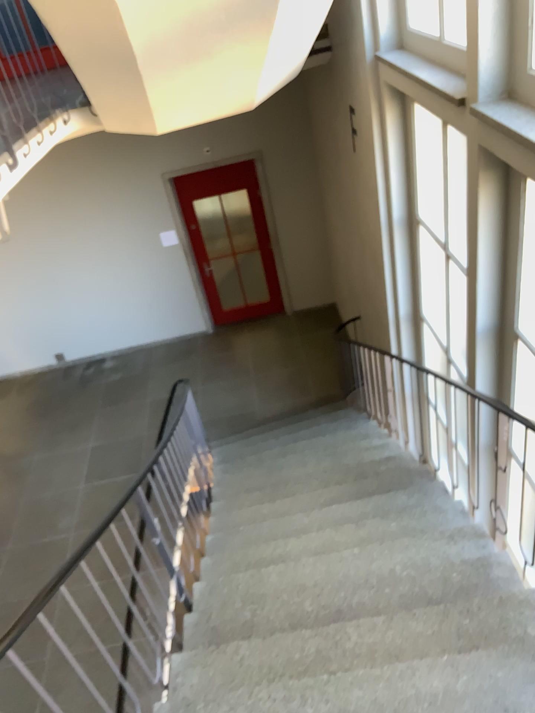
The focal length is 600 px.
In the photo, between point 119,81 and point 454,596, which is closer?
point 454,596

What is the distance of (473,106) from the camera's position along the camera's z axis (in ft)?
8.66

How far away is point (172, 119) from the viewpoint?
4.45 m

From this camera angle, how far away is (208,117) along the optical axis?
4.50 meters

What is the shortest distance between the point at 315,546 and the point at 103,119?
324cm

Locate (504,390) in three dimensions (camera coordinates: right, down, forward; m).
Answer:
(1.32, 0.23, 3.36)

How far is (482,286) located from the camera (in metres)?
3.22

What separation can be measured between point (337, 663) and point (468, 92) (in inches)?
97.0

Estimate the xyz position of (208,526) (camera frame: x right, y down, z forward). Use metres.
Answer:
(-0.38, 1.19, 4.05)

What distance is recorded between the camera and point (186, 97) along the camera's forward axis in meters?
4.05

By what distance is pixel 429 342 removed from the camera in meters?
4.61

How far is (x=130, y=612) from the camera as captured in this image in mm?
2207

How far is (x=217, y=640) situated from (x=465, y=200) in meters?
2.44

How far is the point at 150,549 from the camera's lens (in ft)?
8.52

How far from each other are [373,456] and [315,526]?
1.21m

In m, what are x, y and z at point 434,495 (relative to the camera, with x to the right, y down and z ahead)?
(1.07, 0.93, 3.82)

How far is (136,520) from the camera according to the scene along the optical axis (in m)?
2.64

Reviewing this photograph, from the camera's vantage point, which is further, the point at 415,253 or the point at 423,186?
the point at 415,253

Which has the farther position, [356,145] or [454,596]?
[356,145]

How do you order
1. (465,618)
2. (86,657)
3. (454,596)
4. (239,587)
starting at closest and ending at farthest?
(86,657), (465,618), (454,596), (239,587)

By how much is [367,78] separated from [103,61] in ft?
6.22

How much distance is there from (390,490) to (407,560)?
98 centimetres

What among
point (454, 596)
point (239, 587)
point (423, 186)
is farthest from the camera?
point (423, 186)
